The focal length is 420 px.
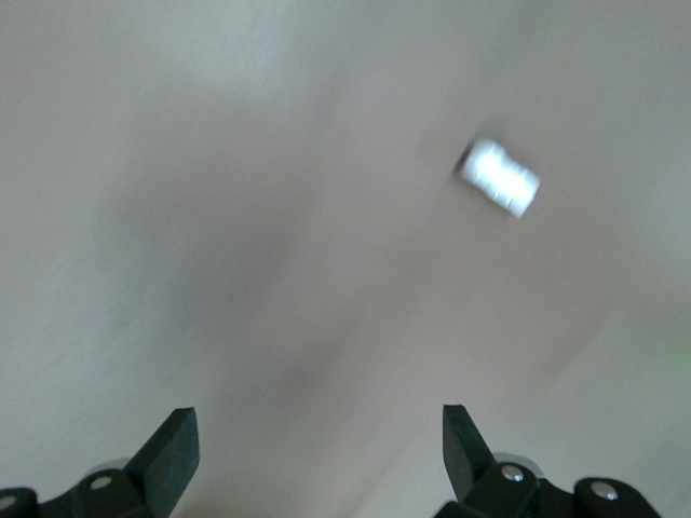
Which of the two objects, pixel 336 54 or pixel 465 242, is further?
pixel 465 242

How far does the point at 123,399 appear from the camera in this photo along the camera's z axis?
0.310 metres

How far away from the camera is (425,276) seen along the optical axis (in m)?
0.327

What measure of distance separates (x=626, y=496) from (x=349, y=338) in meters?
0.248

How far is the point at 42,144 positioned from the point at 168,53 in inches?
3.54

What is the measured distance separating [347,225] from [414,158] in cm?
6.6

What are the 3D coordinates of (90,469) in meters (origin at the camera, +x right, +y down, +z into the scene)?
(-0.202, 0.164, 0.323)

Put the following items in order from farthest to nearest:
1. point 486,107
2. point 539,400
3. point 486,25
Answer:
point 539,400
point 486,107
point 486,25

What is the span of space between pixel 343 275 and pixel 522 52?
0.196 m

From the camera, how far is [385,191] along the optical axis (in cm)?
29.6

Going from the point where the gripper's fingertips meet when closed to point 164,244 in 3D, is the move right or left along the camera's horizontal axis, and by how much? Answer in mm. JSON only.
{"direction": "left", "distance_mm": 110}

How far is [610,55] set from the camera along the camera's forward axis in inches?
11.51

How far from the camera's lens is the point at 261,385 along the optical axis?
0.332 meters

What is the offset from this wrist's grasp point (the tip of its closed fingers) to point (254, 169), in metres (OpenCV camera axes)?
(-0.050, -0.118, 0.106)

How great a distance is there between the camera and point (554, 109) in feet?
0.979

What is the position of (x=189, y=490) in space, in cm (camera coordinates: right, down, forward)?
(-13.6, 19.7, 35.4)

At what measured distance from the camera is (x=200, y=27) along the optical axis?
234mm

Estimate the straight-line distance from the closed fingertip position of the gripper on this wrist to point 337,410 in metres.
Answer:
0.205

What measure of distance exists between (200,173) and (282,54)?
88 millimetres

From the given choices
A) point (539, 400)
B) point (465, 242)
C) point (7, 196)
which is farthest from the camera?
point (539, 400)

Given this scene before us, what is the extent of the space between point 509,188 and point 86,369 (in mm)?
332

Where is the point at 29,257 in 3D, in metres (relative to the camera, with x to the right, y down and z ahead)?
(-0.200, -0.002, 0.259)

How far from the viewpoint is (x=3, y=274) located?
26.0cm

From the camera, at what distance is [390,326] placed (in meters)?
0.337

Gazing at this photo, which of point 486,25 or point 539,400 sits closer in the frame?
point 486,25

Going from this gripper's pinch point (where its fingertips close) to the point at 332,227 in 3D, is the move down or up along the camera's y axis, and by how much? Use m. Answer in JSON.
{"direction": "up", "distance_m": 0.083}

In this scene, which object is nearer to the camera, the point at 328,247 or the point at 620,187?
the point at 328,247
